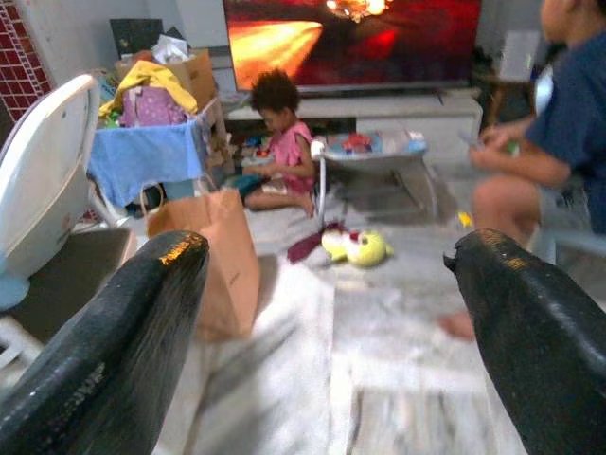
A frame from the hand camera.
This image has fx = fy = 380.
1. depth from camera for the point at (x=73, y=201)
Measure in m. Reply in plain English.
About 0.742 meters.
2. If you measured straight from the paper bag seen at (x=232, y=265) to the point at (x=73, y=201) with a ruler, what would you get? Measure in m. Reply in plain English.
I get 0.405 meters.
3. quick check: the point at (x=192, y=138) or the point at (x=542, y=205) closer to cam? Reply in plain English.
The point at (x=542, y=205), I think.
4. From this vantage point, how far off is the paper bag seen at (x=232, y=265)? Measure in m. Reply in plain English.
Looks like 1.013 meters.
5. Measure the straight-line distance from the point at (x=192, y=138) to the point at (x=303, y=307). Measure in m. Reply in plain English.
Somewhere around 0.752 meters.
